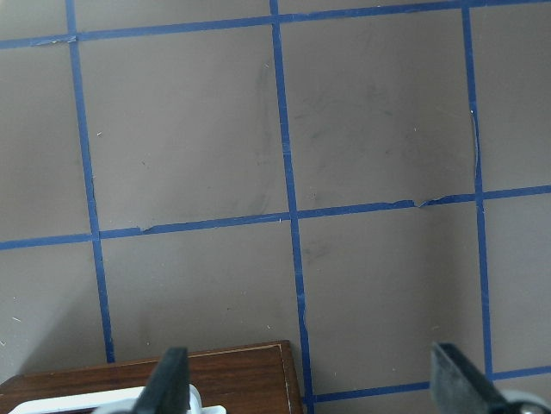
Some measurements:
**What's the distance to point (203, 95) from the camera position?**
It's 0.478 m away.

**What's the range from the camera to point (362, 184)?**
0.492 m or so.

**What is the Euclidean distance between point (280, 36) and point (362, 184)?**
Roughly 0.202 m.

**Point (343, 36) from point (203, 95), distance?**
approx 0.182 m

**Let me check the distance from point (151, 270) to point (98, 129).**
The distance is about 0.180 m.

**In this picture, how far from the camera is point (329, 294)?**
Approximately 0.499 m.

